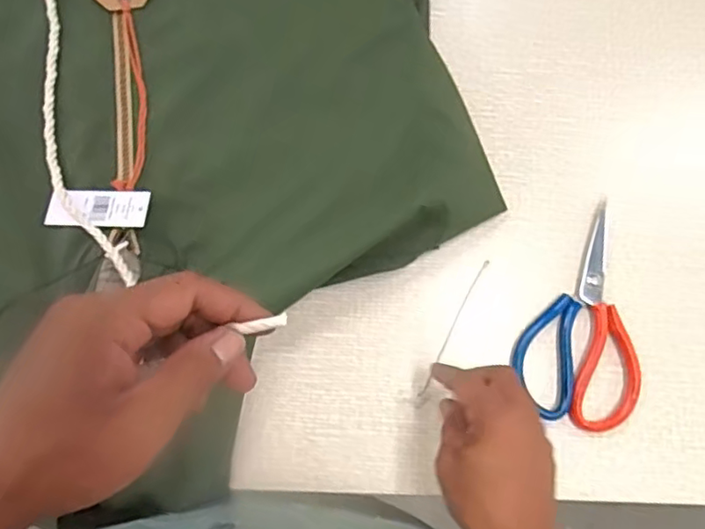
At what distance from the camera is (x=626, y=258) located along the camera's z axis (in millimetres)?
513

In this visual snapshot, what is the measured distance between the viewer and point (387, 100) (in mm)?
501

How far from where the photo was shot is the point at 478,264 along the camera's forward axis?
512 mm

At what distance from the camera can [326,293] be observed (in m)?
0.504

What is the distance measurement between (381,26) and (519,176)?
0.181 m

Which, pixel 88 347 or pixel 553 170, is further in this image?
pixel 553 170

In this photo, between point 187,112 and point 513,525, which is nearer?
point 513,525

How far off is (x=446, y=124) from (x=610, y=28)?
213 millimetres

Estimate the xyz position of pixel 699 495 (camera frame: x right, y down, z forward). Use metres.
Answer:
(0.277, 0.185, 0.472)

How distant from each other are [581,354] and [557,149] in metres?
0.185

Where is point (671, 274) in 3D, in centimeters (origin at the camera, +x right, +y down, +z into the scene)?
(28.0, 0.9, 51.7)

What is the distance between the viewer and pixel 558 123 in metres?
0.542

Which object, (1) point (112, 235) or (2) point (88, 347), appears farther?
(1) point (112, 235)

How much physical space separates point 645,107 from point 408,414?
356mm

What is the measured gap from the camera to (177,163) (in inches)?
19.68

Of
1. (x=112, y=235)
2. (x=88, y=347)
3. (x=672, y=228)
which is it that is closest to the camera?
(x=88, y=347)

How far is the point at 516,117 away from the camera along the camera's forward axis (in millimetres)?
544

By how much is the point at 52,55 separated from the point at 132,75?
0.241 ft

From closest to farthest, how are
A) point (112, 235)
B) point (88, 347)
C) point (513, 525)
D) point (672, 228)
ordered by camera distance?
point (88, 347) < point (513, 525) < point (112, 235) < point (672, 228)

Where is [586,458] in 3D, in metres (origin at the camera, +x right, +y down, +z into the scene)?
(0.189, 0.156, 0.476)

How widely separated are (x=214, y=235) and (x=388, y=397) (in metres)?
0.197

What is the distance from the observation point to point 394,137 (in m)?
0.490

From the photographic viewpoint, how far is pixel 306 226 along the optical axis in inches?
19.10
